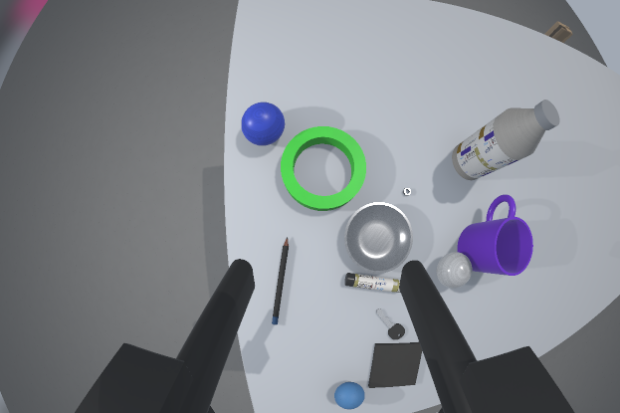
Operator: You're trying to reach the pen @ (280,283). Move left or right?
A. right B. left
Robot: B
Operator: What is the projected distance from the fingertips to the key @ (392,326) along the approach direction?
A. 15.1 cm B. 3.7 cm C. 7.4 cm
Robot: A
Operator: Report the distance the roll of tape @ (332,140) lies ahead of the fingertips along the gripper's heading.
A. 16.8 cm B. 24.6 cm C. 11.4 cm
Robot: B
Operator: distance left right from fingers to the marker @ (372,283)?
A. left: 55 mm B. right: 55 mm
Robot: B
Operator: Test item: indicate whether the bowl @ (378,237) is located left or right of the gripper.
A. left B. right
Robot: B
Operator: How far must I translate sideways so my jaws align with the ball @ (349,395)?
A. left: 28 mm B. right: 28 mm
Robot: B
